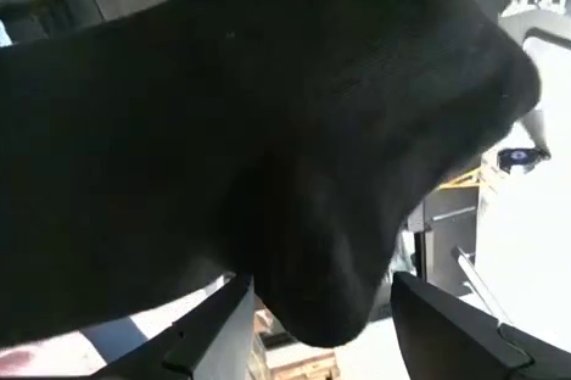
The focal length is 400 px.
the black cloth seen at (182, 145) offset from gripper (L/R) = left 4 cm
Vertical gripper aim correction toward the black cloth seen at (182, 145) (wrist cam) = up
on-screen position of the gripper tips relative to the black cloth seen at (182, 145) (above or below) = below
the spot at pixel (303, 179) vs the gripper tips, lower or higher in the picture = higher
